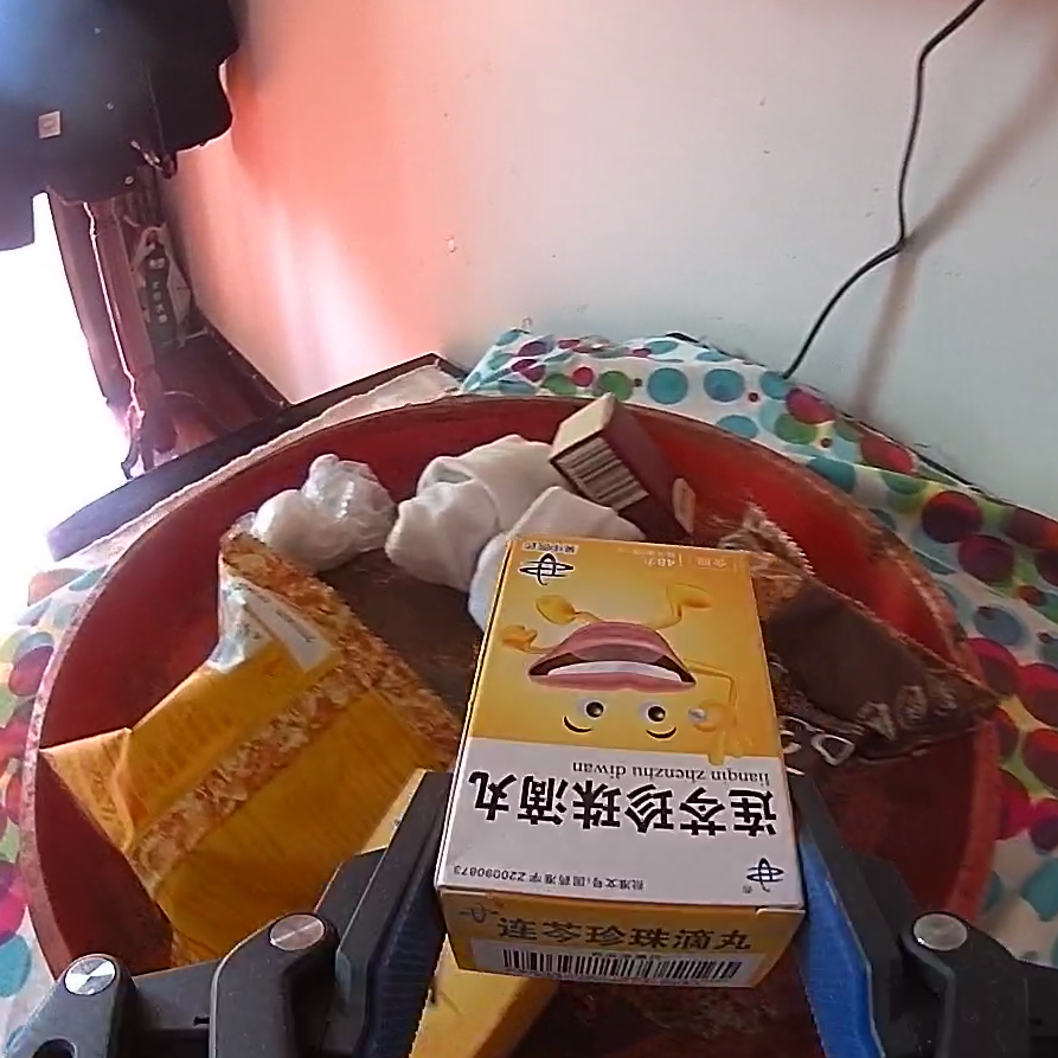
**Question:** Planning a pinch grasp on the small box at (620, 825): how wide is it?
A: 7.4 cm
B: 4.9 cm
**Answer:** B

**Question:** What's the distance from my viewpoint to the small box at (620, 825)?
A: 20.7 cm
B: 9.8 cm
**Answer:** B

